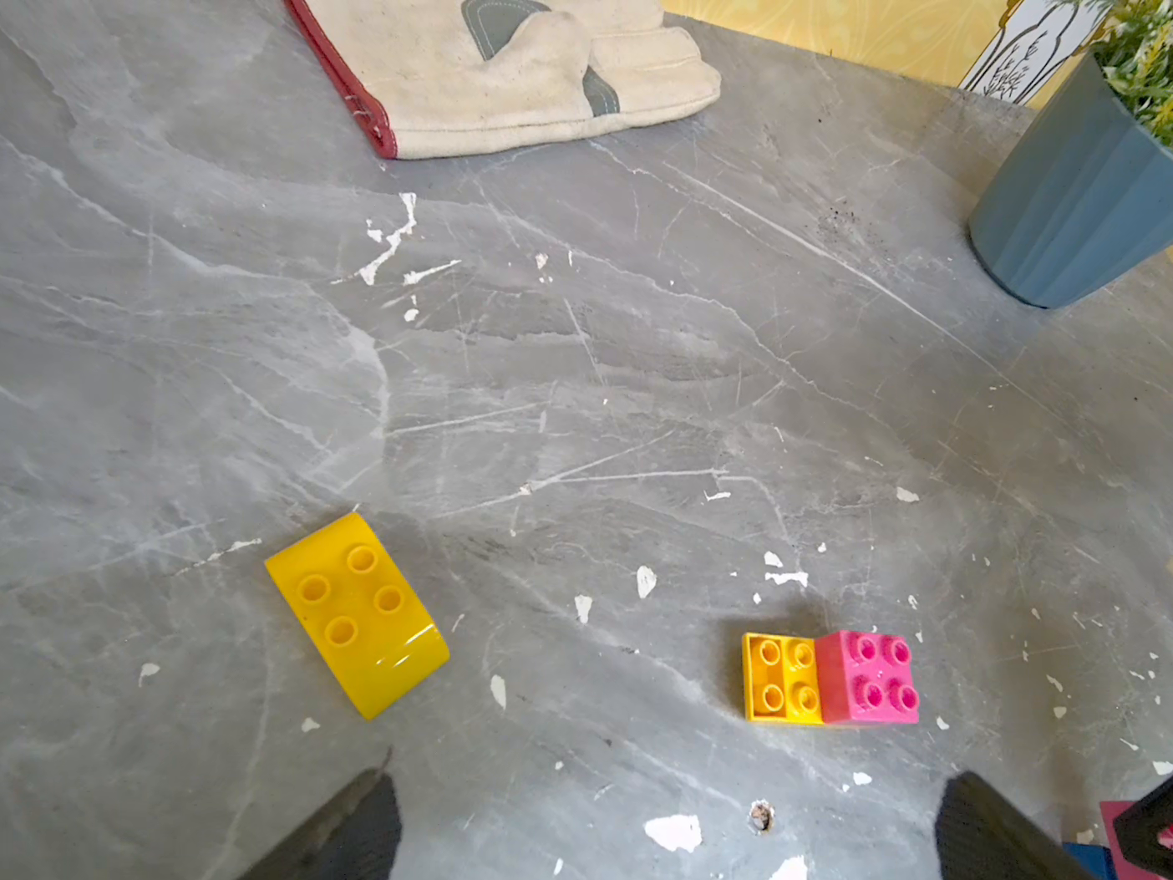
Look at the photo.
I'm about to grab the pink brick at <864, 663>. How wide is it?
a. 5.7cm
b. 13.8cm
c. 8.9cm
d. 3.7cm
d
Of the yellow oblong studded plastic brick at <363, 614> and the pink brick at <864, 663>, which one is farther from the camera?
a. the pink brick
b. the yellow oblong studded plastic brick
a
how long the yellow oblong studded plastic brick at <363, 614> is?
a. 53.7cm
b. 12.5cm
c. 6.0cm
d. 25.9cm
c
